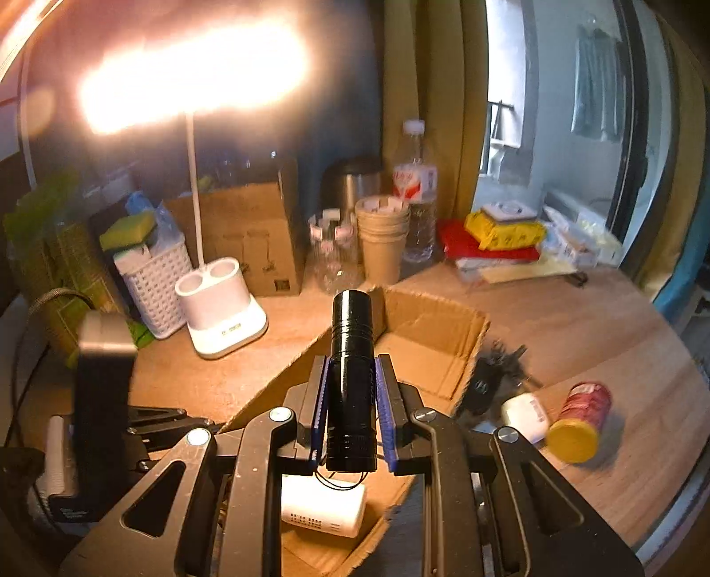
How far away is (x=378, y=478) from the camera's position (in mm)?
184

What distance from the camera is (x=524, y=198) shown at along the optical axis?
6.210 feet

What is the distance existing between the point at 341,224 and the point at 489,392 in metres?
0.262

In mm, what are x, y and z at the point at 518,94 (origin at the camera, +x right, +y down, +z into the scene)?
(1316, -1529, 1426)

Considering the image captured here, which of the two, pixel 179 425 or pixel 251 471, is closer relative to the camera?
pixel 251 471

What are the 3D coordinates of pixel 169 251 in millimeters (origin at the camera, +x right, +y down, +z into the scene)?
(-230, -48, 290)

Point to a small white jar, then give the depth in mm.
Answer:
[524, 413], 197 mm

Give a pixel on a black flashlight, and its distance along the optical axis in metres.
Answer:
(352, 355), 0.111 metres

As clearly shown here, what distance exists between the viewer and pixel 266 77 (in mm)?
154

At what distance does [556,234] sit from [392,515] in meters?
0.550

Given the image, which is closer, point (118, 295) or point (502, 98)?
point (118, 295)

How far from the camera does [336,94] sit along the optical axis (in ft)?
1.056

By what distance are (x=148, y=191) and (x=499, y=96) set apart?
2460mm

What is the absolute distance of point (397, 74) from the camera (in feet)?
0.977

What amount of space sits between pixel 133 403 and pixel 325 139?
1.471ft

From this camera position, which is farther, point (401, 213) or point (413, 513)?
point (401, 213)

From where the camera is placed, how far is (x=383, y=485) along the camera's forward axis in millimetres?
179

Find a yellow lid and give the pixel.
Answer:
(573,441)

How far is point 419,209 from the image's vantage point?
0.389 m

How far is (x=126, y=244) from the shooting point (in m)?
0.233
